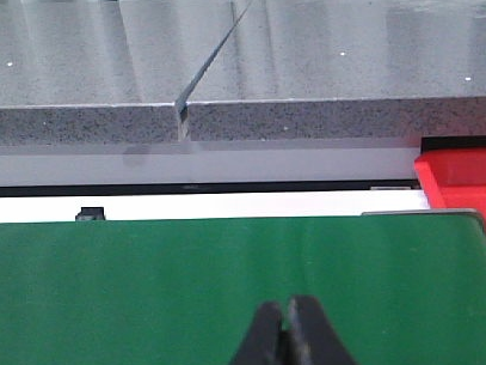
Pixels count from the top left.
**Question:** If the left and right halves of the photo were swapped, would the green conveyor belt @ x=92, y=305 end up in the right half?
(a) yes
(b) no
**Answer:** (a)

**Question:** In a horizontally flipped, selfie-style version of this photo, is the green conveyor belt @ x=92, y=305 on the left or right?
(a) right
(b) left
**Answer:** (a)

